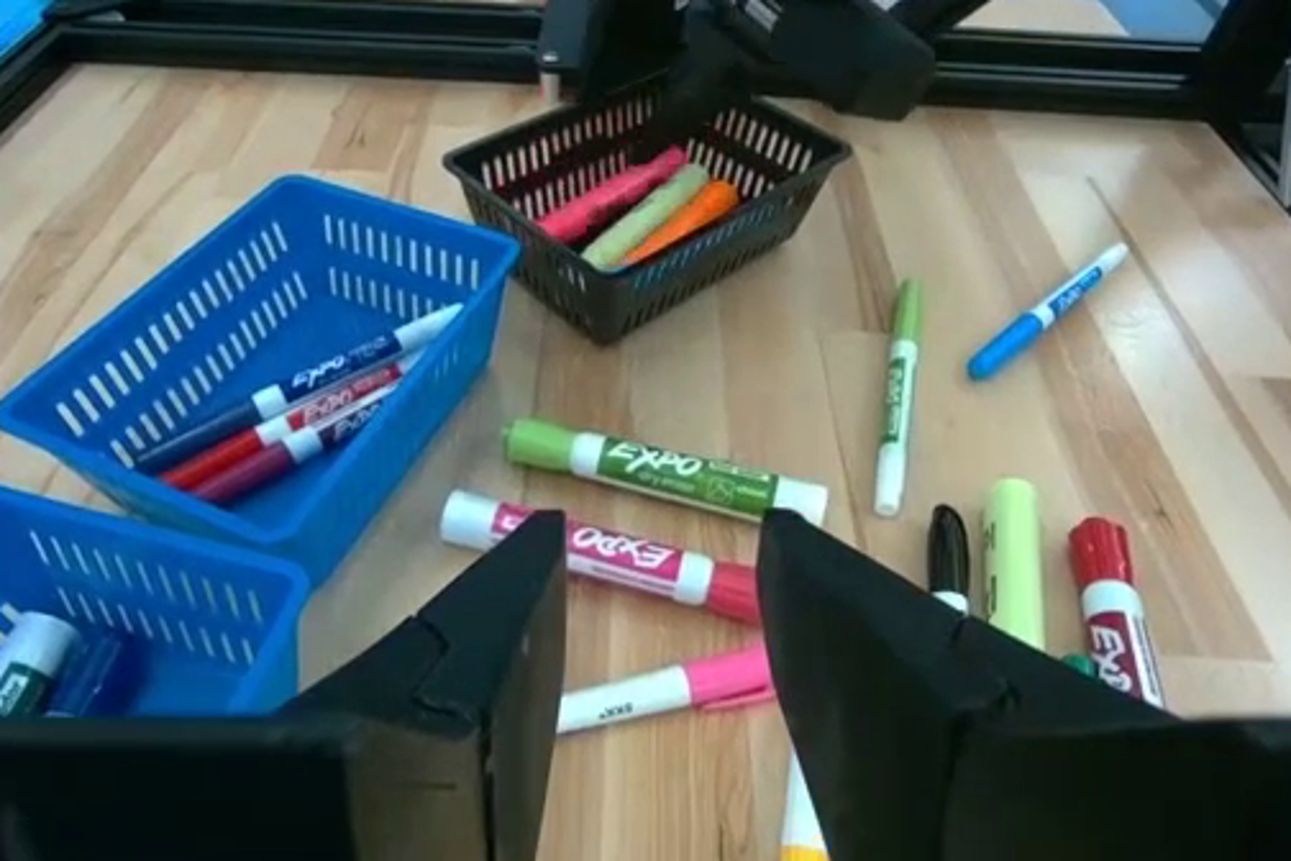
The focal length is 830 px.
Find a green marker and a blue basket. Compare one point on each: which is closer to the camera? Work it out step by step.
Green marker: at (726, 488), depth ≈ 29.7 cm
Blue basket: at (8, 552), depth ≈ 24.5 cm
Compare the depths: 24.5 < 29.7
Closer to the camera: blue basket
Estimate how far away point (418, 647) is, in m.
0.07
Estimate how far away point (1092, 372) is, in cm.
36.1
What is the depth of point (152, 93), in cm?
50.5
